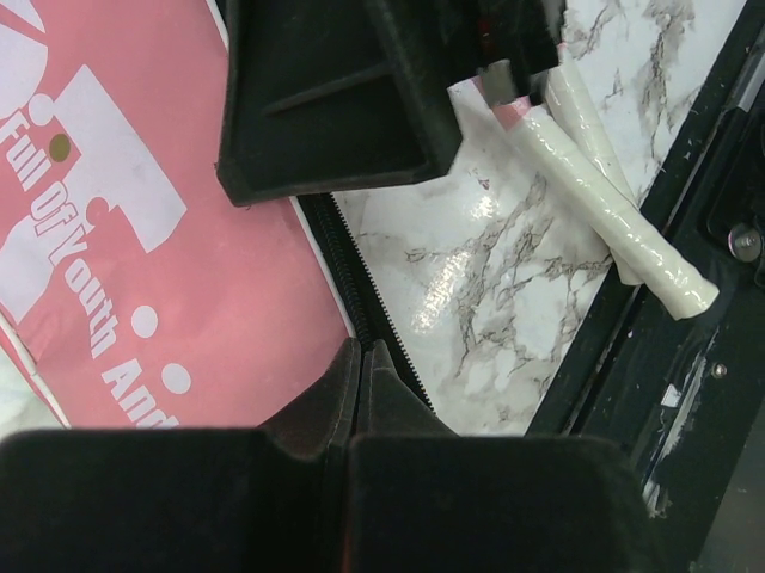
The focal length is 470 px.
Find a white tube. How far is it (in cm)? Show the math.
Pixel: (543, 143)
Opposite edges: (587, 222), (618, 191)
Apparent size = √((618 − 587)² + (222 − 191)²) = 44 px
True size ≈ 2.5 cm
Depth = focal length × true size / apparent size = 470 × 2.5 / 44 = 26.7 cm
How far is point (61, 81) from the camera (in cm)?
18.6
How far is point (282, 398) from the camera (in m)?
0.154
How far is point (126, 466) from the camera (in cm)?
3.2
